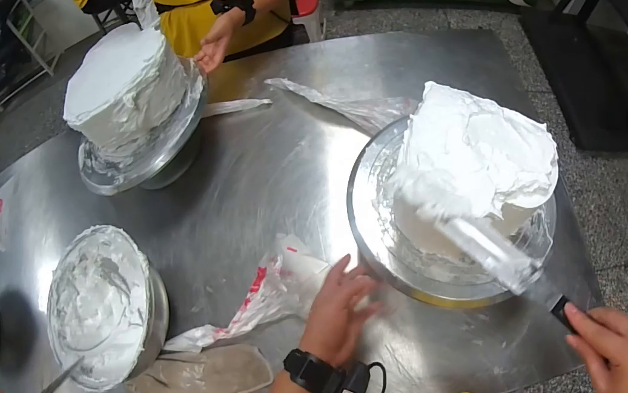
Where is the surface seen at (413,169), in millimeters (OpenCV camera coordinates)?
(99, -29, 367)

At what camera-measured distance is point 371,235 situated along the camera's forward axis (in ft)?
1.528

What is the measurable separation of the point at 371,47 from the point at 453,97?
17.60 inches

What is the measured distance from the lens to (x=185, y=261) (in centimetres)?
63.8

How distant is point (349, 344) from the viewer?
1.304ft

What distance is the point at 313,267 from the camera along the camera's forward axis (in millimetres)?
536

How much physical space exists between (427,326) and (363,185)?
239 millimetres

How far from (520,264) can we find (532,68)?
5.733 feet

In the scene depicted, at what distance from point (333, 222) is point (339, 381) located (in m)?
0.303

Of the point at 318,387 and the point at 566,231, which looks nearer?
the point at 318,387

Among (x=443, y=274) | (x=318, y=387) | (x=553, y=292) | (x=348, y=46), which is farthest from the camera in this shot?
(x=348, y=46)

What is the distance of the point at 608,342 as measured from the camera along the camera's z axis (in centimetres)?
19.7

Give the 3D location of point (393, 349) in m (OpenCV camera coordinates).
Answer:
(0.115, 0.231, 0.519)

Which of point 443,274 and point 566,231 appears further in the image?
point 566,231

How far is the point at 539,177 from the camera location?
1.124ft

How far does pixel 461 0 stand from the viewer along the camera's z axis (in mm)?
1725

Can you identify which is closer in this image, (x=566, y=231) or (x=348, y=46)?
(x=566, y=231)

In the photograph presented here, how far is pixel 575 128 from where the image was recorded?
4.546ft

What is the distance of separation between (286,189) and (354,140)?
0.507 feet

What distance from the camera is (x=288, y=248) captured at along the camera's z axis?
53.7cm

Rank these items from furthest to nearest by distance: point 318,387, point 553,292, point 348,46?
point 348,46, point 553,292, point 318,387

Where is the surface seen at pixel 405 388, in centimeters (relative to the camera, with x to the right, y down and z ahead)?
(12.6, 28.4, 48.7)

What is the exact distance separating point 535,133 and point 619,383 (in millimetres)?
289
